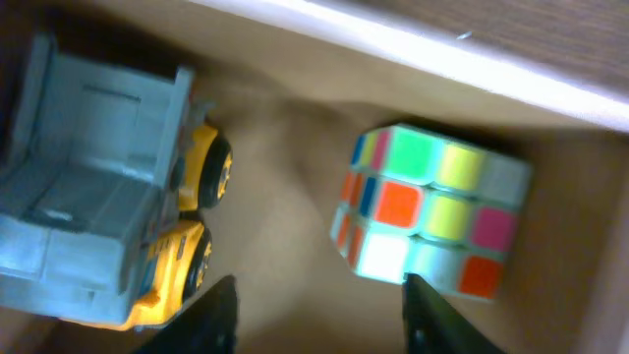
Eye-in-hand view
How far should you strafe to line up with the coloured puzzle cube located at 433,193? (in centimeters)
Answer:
4.5 centimeters right to line up with the coloured puzzle cube located at 433,193.
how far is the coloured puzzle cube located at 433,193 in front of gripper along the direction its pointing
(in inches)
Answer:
That'd be 1.3 inches.
